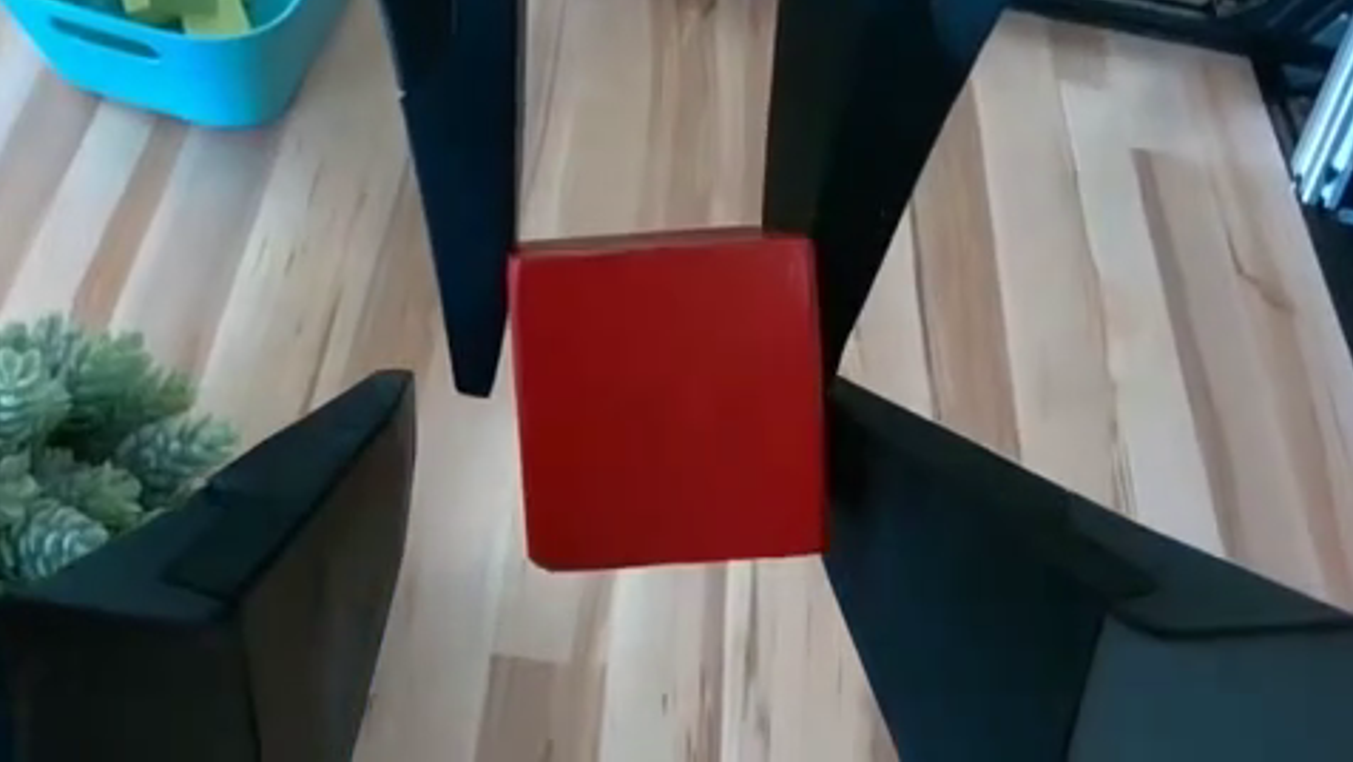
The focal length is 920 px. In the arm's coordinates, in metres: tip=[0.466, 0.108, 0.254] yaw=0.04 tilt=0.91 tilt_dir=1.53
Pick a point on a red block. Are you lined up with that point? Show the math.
Red block: pixel (663, 322)
Where the gripper would land if lowered straight down: (625, 419)
Gap right in the picture ≈ 0.000 m
Gap up in the picture ≈ 0.000 m
Picture right, in the arm's axes = (cos(yaw), sin(yaw)) = (cos(0.04), sin(0.04)) = (0.999, 0.040)
Picture up, in the arm's axes = (-sin(yaw), cos(yaw)) = (-0.040, 0.999)
Move = gap right * picture right + gap up * picture up = 0.000 * (0.999, 0.040) + 0.000 * (-0.040, 0.999) = (0.000, 0.000) m
Target = tip + move = (0.466, 0.108) + (0.000, 0.000) = (0.466, 0.108) m
Length of the move = sqrt(0.000^2 + 0.000^2) = 0.000 m
Lined up (within 0.02 m)? 0.000 < 0.02, so yes
